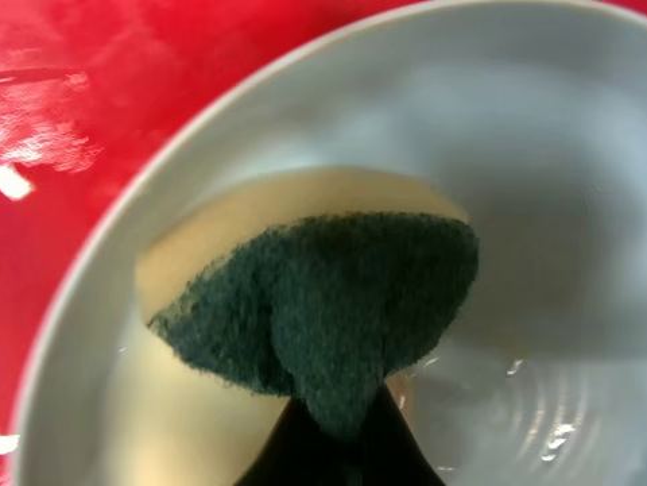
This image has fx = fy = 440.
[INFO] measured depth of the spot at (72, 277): 9cm
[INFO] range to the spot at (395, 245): 7cm
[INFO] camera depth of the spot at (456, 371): 11cm
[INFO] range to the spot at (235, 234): 8cm
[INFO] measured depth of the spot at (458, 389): 11cm
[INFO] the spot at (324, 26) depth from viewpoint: 9cm
